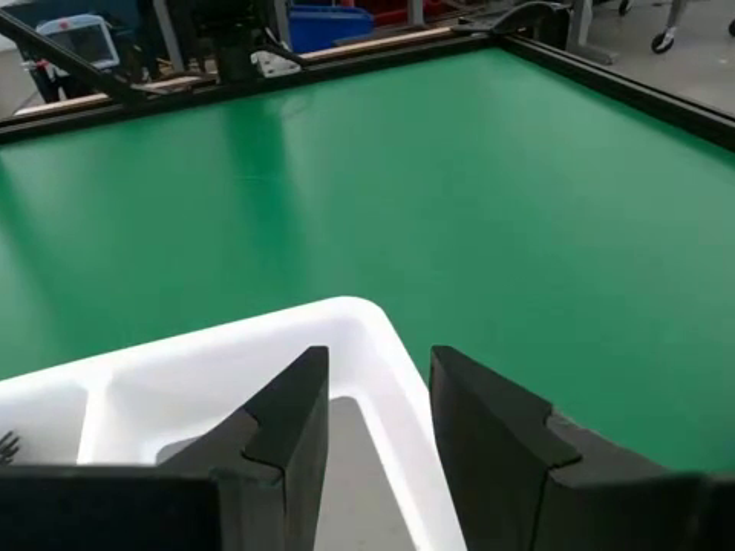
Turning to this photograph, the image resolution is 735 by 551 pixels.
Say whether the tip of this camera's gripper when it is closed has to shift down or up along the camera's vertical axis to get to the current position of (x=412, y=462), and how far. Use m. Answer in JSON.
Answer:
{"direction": "down", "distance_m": 0.046}

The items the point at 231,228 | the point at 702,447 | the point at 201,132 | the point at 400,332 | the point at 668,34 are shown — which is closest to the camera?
the point at 702,447

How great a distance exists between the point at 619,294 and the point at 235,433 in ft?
0.888

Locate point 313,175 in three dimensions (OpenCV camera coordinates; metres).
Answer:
(-0.049, -0.090, 0.442)

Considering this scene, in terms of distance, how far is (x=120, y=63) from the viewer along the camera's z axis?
7.668 feet

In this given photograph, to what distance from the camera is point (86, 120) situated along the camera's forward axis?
2.020 feet

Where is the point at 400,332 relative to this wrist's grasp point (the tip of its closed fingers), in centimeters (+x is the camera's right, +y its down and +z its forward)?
(1.5, 1.2, 16.5)

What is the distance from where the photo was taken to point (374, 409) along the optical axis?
22.8 centimetres

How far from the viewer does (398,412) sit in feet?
0.597

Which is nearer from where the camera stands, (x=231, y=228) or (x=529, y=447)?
(x=529, y=447)

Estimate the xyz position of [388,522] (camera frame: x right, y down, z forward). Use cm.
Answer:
(0.7, 9.3, 18.7)

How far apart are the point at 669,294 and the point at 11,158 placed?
26.36 inches

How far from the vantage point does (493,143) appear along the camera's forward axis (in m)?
0.458

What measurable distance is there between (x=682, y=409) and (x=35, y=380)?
0.898 feet

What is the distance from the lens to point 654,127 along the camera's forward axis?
0.454 meters

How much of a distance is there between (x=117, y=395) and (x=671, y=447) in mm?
229

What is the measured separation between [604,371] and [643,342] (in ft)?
0.100

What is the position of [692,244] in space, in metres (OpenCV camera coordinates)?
(0.198, -0.019, 0.316)

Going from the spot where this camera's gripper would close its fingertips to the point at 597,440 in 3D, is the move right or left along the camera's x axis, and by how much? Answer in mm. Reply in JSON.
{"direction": "right", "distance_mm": 28}

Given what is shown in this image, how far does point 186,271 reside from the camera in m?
0.338

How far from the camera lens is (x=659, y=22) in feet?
12.008

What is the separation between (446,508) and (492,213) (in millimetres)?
249

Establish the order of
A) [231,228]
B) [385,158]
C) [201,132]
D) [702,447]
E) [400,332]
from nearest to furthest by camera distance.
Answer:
[702,447], [400,332], [231,228], [385,158], [201,132]

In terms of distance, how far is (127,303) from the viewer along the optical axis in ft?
1.031

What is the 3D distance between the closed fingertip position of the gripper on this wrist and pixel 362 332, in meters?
0.102

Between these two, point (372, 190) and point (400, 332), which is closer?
point (400, 332)

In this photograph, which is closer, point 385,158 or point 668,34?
point 385,158
